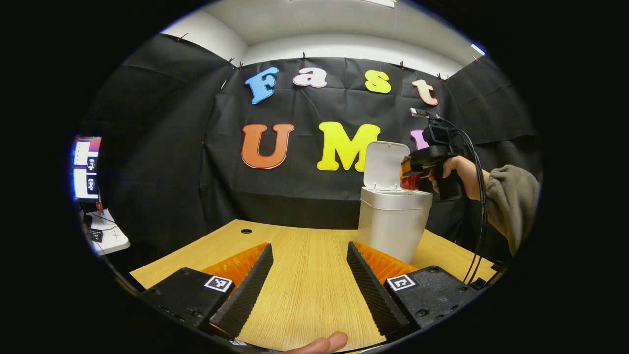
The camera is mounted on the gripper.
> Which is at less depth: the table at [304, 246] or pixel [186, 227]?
the table at [304, 246]
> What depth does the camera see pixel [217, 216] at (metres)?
0.782m
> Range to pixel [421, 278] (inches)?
2.3in
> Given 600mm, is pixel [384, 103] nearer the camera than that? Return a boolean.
false
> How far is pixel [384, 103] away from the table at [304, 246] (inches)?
38.3in
